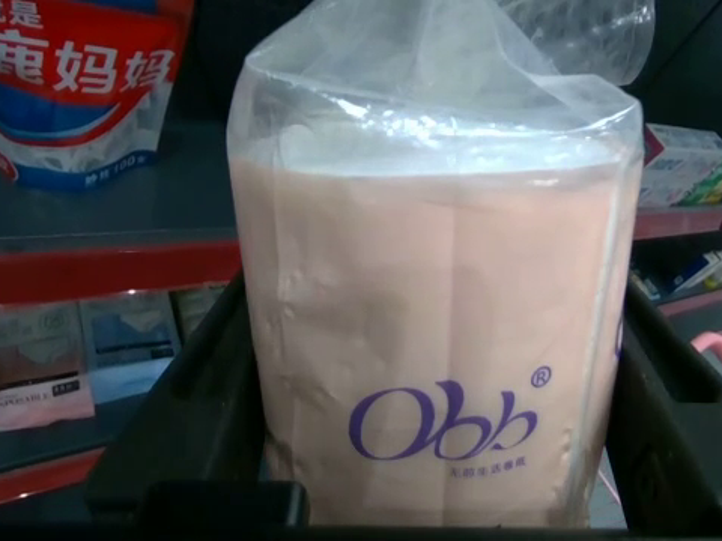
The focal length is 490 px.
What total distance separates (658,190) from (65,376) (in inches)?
31.19

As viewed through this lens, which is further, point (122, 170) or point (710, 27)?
point (710, 27)

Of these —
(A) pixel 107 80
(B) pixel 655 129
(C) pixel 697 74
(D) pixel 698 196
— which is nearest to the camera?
(A) pixel 107 80

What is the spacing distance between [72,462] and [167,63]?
0.529 metres

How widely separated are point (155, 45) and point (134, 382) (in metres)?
0.471

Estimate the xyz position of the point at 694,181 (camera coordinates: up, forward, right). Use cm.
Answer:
(12.7, 67.3, 47.3)

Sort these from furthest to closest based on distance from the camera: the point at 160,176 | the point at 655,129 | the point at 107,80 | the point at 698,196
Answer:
the point at 698,196 → the point at 655,129 → the point at 160,176 → the point at 107,80

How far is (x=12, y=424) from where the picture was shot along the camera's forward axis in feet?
1.936

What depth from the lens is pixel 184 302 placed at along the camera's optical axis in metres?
0.727

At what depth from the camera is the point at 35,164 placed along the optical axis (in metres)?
0.335

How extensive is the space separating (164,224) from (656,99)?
1.038 metres

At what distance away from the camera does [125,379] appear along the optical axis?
0.642 metres

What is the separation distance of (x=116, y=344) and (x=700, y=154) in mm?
795

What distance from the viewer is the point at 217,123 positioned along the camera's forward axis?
17.48 inches

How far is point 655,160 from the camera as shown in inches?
22.11

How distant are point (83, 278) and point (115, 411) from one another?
0.371 meters

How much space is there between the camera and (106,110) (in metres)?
0.320

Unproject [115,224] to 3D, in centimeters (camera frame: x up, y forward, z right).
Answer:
(3.2, 35.2, -17.2)

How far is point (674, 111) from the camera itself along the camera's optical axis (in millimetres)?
1036

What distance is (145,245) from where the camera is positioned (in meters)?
0.352

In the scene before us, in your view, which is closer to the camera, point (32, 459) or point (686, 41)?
point (32, 459)

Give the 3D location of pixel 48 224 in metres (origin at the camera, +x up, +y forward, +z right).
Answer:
(0.031, 0.336, -0.207)

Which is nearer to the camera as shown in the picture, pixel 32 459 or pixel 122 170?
pixel 122 170
